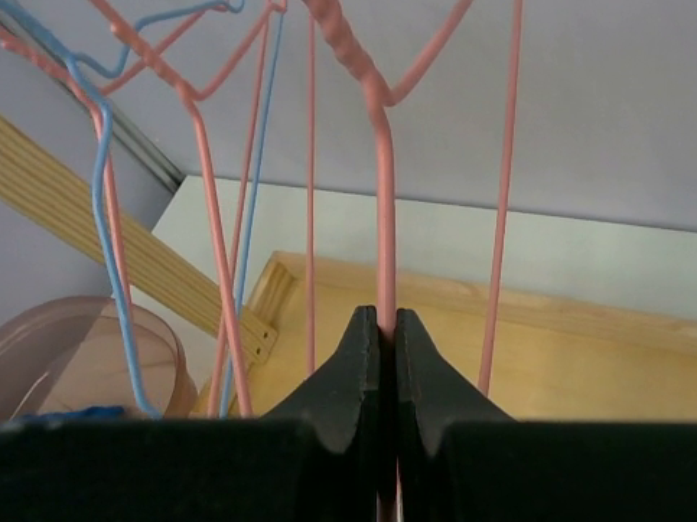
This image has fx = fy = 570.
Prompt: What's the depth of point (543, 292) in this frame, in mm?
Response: 635 millimetres

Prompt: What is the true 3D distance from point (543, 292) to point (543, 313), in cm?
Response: 5.8 centimetres

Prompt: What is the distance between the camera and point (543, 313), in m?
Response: 0.584 metres

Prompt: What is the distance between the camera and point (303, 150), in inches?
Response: 30.7 inches

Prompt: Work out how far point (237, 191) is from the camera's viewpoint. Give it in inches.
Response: 36.4 inches

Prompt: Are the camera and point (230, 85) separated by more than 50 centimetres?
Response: yep

